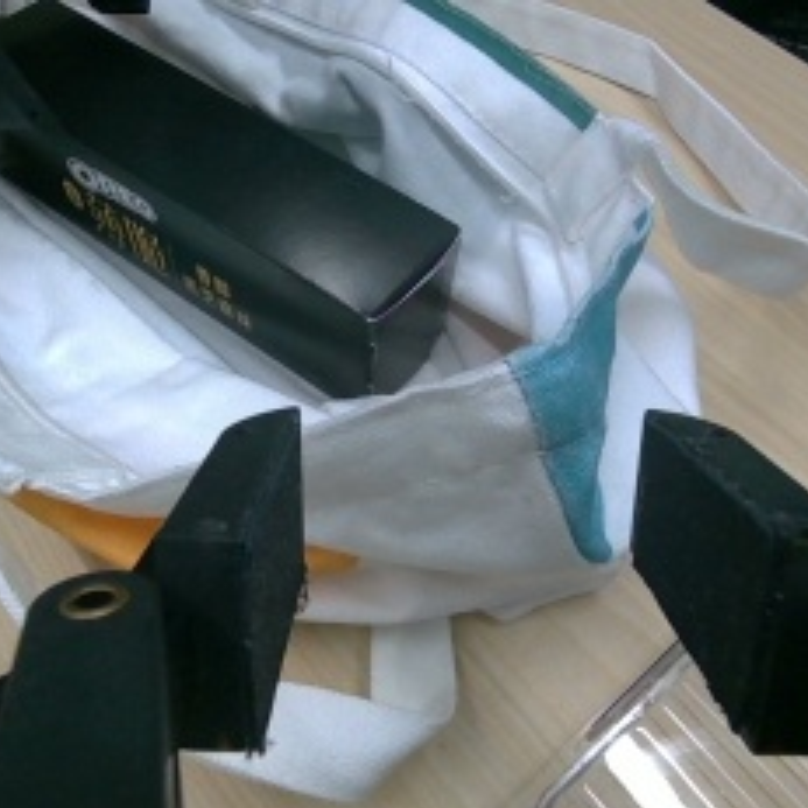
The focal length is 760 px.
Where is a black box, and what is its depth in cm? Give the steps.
Location: (267, 232)
Opposite edges: (47, 112), (435, 334)
Apparent size = sqrt((435 - 47)**2 + (334 - 112)**2) = 447 px
Physical size ~ 14.4 cm
Distance = focal length * physical size / apparent size = 760 * 14.4 / 447 = 24.5 cm
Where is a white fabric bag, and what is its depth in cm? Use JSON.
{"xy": [75, 383], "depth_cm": 23.0}
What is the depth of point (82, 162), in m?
0.247
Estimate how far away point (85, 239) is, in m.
0.286
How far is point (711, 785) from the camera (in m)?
0.208
